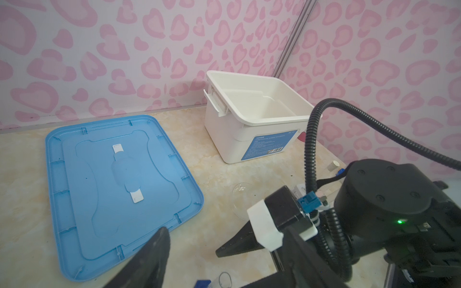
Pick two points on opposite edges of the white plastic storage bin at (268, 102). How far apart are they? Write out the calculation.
Actual size ≈ 28.7 cm
Edge pixels: (252, 158), (261, 76)
Size in the image = √((261 − 252)² + (158 − 76)²) = 82 px
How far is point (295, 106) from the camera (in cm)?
57.4
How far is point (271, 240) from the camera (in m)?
0.137
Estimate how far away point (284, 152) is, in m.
0.613
